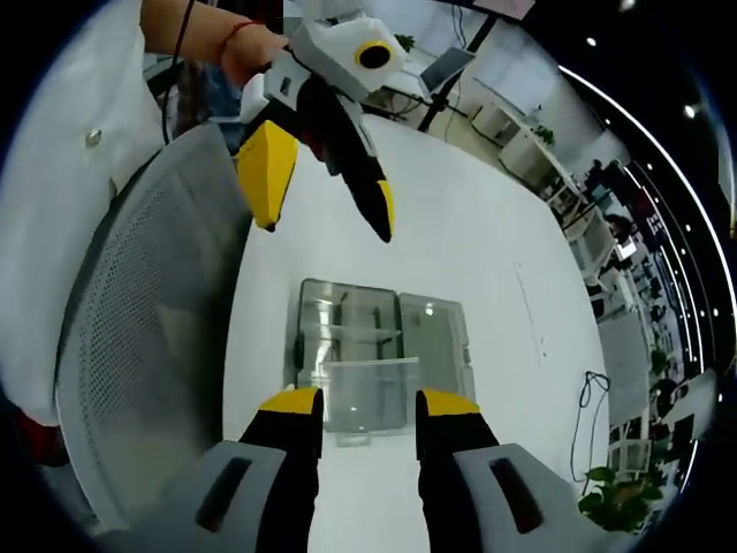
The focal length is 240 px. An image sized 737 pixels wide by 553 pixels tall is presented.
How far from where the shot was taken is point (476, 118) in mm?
3536

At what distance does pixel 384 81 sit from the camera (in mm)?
144

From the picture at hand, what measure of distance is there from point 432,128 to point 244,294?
3.303 meters

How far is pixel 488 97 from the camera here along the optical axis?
3230 mm

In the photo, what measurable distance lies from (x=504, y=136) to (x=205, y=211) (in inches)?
198.73

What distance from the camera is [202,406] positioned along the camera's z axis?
19.3 centimetres

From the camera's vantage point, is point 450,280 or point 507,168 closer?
point 450,280

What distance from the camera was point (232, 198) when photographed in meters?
0.280

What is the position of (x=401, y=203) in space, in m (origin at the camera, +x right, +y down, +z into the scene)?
(0.062, -0.152, 0.453)

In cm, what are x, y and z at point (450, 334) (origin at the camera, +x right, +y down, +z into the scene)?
(11.5, 7.4, 32.5)

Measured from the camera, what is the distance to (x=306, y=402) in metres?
0.090

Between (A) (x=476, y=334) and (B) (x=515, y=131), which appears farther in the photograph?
(B) (x=515, y=131)

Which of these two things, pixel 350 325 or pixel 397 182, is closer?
pixel 350 325

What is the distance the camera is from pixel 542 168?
2.857 metres

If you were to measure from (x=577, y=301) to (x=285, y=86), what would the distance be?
971 millimetres

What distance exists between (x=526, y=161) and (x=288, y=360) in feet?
13.393

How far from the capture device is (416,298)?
315 millimetres
